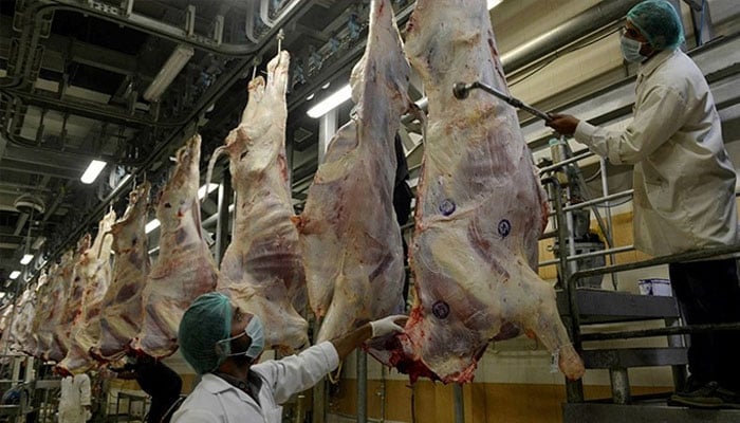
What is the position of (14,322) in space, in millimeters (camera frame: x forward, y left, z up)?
(11664, 7055, -2191)

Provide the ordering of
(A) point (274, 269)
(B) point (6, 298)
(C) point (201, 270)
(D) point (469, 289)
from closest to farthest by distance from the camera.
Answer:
(D) point (469, 289) < (A) point (274, 269) < (C) point (201, 270) < (B) point (6, 298)

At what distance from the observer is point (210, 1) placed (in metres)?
5.11

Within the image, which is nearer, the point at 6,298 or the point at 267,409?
the point at 267,409

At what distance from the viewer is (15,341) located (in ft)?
37.9

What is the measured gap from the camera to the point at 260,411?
2.24 meters

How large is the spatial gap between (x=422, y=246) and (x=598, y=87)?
9.30 ft

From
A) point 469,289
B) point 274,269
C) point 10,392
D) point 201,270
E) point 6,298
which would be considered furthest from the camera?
point 6,298

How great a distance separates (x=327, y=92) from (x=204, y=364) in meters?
2.77

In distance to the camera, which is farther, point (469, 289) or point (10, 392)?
point (10, 392)

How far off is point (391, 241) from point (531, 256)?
2.05 feet

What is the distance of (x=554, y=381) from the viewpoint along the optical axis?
4.34m

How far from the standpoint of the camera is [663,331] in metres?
2.12

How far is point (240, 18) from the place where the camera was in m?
4.89

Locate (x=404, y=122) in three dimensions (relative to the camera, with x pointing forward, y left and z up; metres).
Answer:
(4.22, -0.25, 0.64)

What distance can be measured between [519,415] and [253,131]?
294 cm

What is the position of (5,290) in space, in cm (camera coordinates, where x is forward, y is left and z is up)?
(1852, 1146, -248)

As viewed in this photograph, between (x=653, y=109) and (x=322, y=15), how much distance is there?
131 inches

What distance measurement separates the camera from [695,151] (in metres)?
2.25

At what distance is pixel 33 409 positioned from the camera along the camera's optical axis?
30.2 feet

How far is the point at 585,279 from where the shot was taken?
376cm

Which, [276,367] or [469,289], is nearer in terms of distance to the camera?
[469,289]

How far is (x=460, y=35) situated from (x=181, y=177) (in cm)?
271
